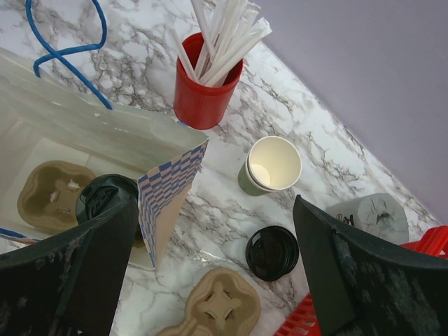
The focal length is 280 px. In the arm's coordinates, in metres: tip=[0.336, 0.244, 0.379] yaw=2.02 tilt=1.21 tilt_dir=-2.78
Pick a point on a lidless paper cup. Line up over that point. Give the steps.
Lidless paper cup: at (274, 164)
Where the gripper would land: (178, 245)
Gap right in the image: about 0.142 m
Gap up in the image: about 0.119 m
Image right, in the arm's axes = (cos(yaw), sin(yaw)) = (cos(2.02), sin(2.02)) = (-0.434, 0.901)
Image up, in the arm's axes = (-sin(yaw), cos(yaw)) = (-0.901, -0.434)
Move = gap right * image right + gap up * image up = 0.142 * (-0.434, 0.901) + 0.119 * (-0.901, -0.434) = (-0.169, 0.076) m
Target = tip + move = (0.336, 0.244) + (-0.169, 0.076) = (0.167, 0.320) m
Length of the move = sqrt((-0.169)^2 + 0.076^2) = 0.185 m
Lined up already (within 0.02 m)? 0.185 >= 0.02, so no
